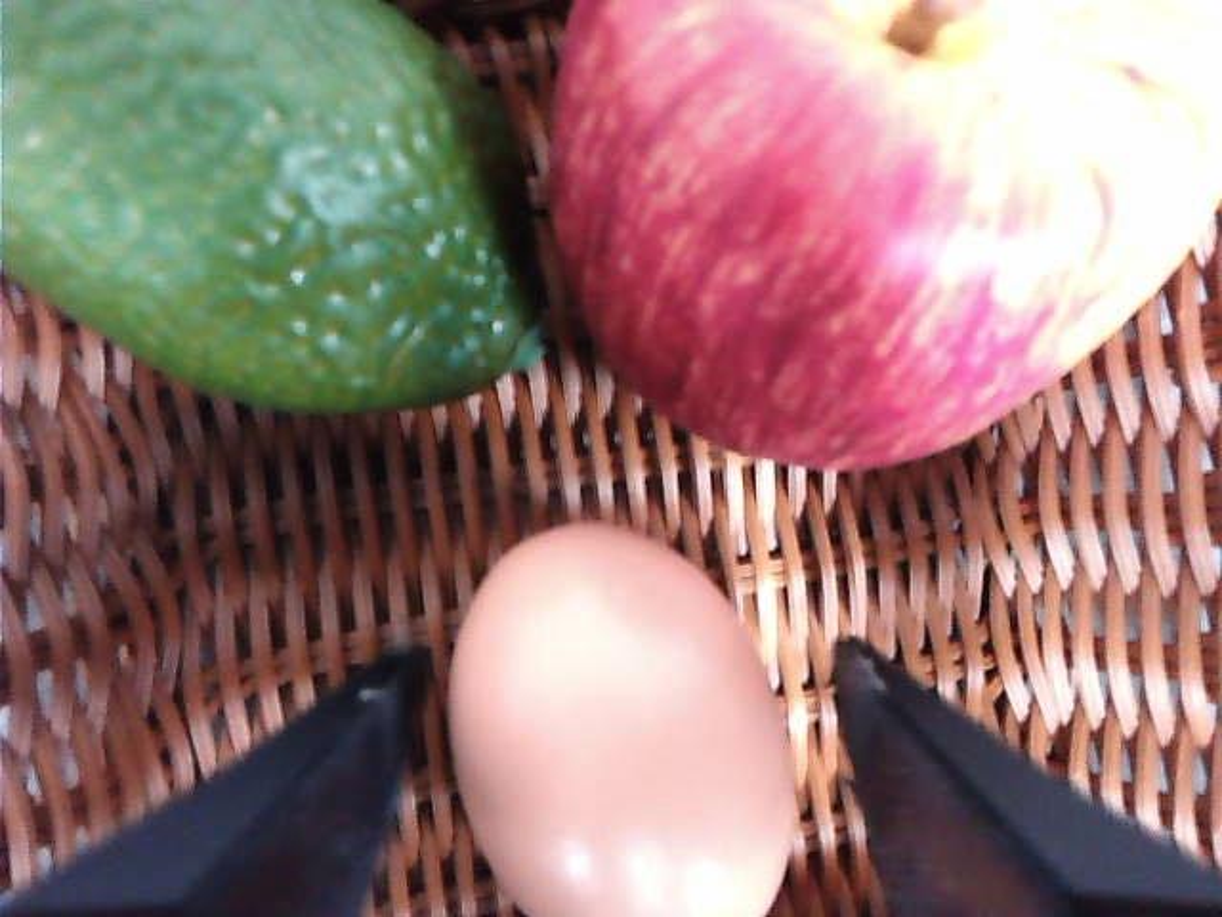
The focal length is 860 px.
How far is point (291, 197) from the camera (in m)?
0.085
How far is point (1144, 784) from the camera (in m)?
0.125
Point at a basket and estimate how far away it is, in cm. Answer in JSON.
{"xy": [210, 553], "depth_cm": 13.1}
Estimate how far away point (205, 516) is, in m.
0.132
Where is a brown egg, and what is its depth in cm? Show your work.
Location: (617, 730)
Edges: (449, 720), (781, 720)
Size in the image = 781 - 449 = 332 px
Actual size ≈ 4.2 cm
Distance = focal length · actual size / size in the image = 860 · 4.2 / 332 = 10.9 cm
